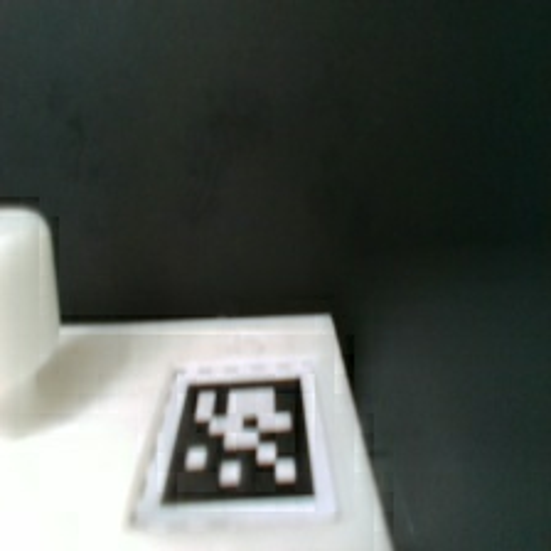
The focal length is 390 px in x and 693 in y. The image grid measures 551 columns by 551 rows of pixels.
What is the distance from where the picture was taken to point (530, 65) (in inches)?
3.25

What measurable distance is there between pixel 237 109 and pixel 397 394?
53 mm

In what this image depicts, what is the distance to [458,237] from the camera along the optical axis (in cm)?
8.8

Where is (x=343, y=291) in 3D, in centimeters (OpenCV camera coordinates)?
(1.5, 0.3, 8.9)

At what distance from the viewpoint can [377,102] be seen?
0.083 m

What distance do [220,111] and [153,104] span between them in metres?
0.014

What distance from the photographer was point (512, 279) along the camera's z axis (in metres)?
0.090

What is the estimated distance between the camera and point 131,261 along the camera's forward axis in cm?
8.7

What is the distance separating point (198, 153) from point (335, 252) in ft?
0.108

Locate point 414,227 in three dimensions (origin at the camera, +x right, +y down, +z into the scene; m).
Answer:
(0.030, -0.006, 0.087)

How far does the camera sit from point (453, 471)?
0.319 feet

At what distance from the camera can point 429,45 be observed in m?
0.082

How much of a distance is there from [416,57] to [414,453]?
0.053 m

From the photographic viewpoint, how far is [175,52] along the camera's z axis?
8.1cm

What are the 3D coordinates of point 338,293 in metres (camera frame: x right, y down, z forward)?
(0.014, 0.003, 0.089)

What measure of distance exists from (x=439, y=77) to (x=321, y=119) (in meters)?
0.025

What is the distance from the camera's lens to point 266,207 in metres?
0.086
